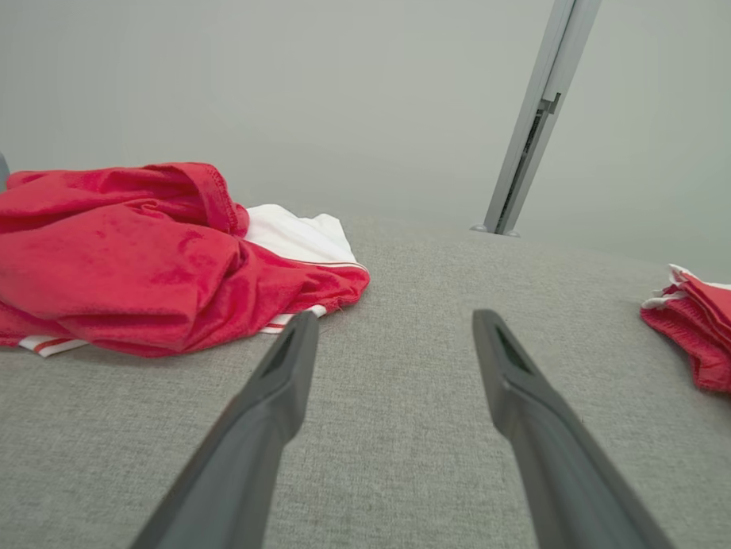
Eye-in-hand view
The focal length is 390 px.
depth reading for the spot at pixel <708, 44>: 570 mm
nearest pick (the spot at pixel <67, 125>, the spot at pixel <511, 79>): the spot at pixel <511, 79>
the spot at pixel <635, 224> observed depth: 756 mm
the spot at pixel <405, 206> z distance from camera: 774 mm
